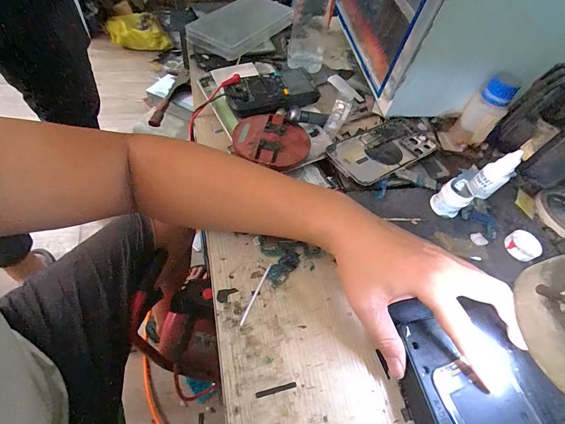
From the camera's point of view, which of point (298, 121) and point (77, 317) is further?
point (77, 317)

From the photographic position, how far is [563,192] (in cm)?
45.2

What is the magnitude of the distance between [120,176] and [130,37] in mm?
1617

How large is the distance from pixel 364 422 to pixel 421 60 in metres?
0.408

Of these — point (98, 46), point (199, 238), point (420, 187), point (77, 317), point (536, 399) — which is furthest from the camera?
point (98, 46)

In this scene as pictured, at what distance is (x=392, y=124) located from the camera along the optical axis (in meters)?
0.458

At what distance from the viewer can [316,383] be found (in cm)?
28.7

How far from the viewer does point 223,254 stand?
340mm

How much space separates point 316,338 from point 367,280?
8.2 centimetres

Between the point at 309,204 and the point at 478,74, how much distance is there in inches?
12.92

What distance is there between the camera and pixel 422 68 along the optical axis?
1.347ft

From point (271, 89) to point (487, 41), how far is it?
0.276 meters

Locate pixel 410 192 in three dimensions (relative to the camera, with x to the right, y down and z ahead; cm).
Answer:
(15.9, -2.4, 39.4)

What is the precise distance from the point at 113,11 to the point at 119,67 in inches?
10.09

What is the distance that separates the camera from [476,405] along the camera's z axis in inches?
10.19

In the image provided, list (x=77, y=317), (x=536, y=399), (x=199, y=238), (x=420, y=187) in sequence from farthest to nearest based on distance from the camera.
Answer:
(x=199, y=238)
(x=77, y=317)
(x=420, y=187)
(x=536, y=399)

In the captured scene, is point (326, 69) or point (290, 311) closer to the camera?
point (290, 311)

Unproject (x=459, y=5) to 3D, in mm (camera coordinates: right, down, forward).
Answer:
(194, -226, 347)

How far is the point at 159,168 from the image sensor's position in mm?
311

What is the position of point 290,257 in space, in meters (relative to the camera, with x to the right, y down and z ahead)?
(0.009, 0.050, 0.348)

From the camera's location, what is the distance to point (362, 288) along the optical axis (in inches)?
10.91

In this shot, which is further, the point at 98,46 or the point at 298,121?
the point at 98,46

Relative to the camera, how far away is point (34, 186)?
251mm
